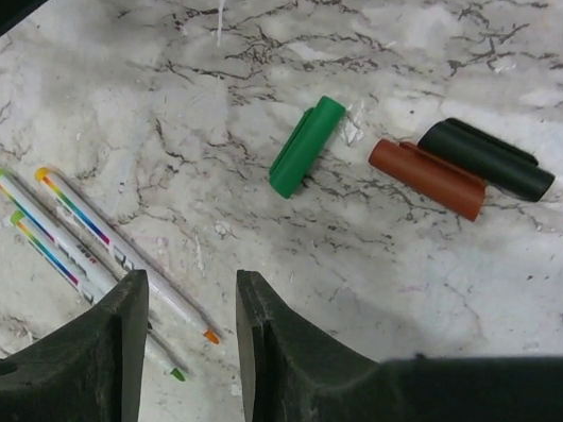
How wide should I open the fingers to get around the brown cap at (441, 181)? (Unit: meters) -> 0.013 meters
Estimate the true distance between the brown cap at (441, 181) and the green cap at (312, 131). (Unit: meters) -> 0.050 meters
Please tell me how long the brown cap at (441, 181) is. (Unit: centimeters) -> 4.0 centimeters
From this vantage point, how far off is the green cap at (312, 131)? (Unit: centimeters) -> 18.0 centimeters
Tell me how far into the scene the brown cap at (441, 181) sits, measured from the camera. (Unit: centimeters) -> 15.8 centimeters
